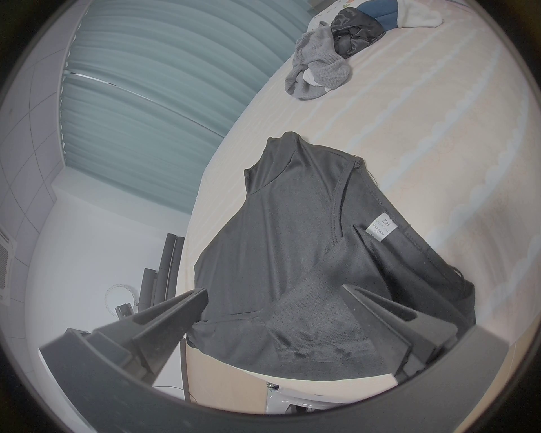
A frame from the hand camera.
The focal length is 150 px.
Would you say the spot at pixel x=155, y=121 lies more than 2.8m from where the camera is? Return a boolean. False
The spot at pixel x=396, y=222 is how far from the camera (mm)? About 111mm.
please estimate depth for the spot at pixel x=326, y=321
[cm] About 12.3cm.
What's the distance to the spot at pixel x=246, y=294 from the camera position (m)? About 0.241m.
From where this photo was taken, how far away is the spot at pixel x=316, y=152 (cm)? About 20.2cm.
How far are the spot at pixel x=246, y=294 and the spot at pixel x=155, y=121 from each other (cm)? About 193.9cm.
